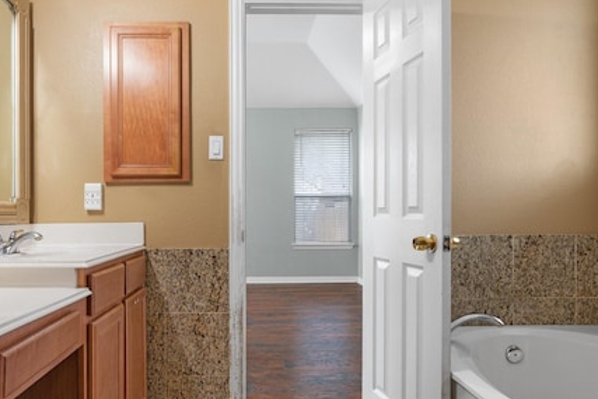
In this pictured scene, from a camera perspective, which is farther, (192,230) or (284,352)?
(284,352)

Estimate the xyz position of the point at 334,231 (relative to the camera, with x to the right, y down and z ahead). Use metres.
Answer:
(0.46, 0.47, 5.87)

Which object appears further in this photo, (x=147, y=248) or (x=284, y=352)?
(x=284, y=352)

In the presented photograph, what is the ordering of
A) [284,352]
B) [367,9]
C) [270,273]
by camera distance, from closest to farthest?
1. [367,9]
2. [284,352]
3. [270,273]

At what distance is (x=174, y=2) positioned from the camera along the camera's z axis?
6.53ft

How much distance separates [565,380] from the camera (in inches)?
72.4

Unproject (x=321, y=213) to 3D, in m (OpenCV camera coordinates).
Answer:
(0.28, 0.21, 5.86)

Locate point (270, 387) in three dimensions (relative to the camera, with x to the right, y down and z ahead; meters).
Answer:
(-0.18, 1.13, 2.39)

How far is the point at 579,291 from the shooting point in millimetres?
2136

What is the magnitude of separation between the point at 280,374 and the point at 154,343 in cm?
101

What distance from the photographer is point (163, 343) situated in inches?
73.8

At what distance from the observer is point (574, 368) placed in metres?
1.85

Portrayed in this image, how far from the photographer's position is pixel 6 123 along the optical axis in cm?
169

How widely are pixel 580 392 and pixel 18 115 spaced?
2714mm

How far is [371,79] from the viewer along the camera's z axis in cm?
203

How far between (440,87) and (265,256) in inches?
175

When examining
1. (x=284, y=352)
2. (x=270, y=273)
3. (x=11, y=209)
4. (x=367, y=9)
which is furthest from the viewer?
(x=270, y=273)

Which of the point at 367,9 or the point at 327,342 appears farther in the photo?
the point at 327,342

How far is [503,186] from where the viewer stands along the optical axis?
7.03 feet

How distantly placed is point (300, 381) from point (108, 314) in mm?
1498

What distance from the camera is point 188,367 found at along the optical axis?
189cm

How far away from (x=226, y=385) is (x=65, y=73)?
1728 mm

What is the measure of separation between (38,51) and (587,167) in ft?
8.99
